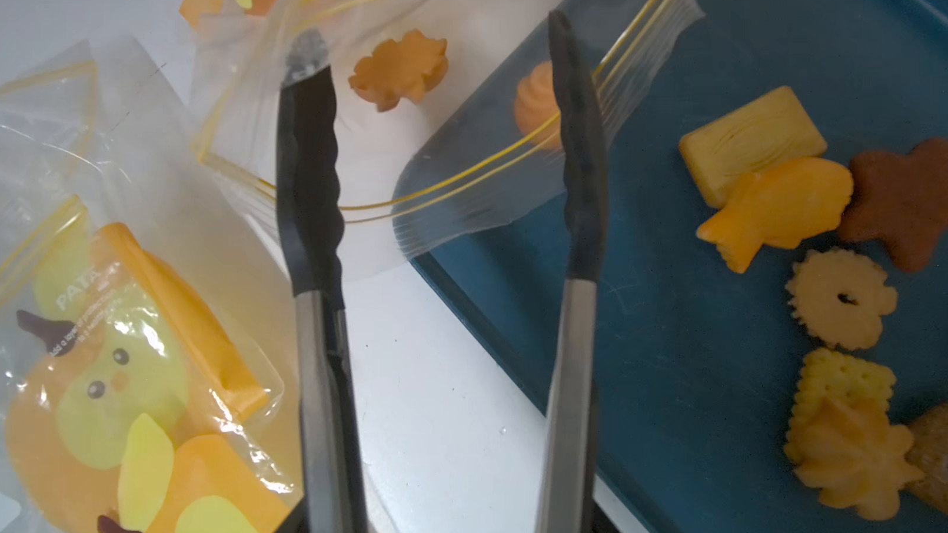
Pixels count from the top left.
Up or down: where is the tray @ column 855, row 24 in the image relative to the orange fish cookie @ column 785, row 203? Up
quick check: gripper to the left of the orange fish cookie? Yes
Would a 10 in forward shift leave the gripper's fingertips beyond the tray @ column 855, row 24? Yes
